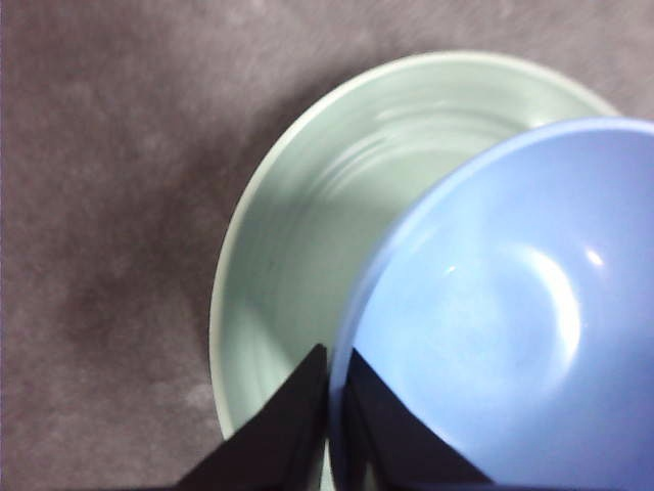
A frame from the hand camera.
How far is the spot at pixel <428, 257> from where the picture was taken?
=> 6.1 inches.
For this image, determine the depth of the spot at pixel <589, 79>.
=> 8.5 inches.
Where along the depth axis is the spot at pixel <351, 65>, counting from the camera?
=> 7.4 inches.
